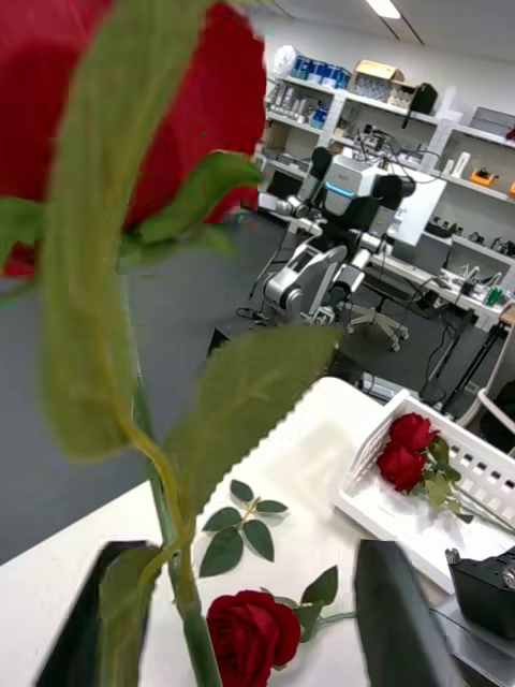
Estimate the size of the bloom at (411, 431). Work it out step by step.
True size ≈ 6.7 cm
Endpoints: (395, 421), (430, 442)
Apparent size = √((430 - 395)² + (442 - 421)²) = 41 px
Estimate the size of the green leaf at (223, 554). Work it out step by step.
True size ≈ 6.2 cm
Endpoints: (213, 575), (235, 530)
Apparent size = √((235 - 213)² + (575 - 530)²) = 50 px
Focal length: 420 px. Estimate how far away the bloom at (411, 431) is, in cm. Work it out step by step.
Distance from the camera = focal length · true size / apparent size = 420 · 6.7 / 41 = 68.6 cm
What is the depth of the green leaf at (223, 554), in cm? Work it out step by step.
Distance from the camera = focal length · true size / apparent size = 420 · 6.2 / 50 = 52.1 cm
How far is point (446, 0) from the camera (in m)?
3.86
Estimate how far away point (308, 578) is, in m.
0.52
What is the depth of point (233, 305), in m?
3.26
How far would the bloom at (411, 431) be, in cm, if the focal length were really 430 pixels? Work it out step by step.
Distance from the camera = focal length · true size / apparent size = 430 · 6.7 / 41 = 70.3 cm
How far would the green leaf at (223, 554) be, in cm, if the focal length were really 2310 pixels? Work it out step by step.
Distance from the camera = focal length · true size / apparent size = 2310 · 6.2 / 50 = 286.4 cm
